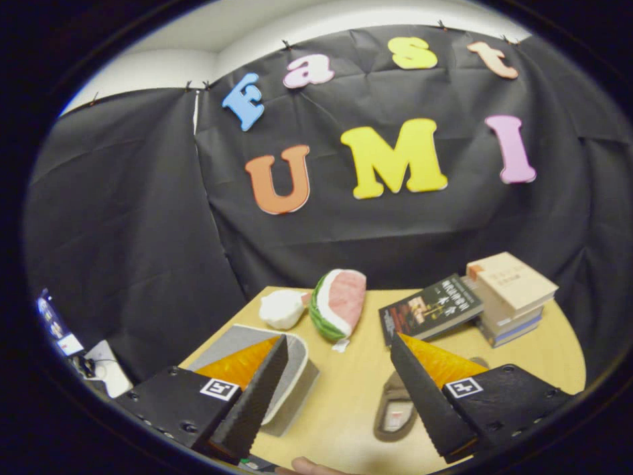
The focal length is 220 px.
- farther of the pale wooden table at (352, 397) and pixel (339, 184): pixel (339, 184)
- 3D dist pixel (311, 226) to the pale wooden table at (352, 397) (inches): 29.1
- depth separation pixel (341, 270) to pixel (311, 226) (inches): 7.4
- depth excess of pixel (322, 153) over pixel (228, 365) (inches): 27.3
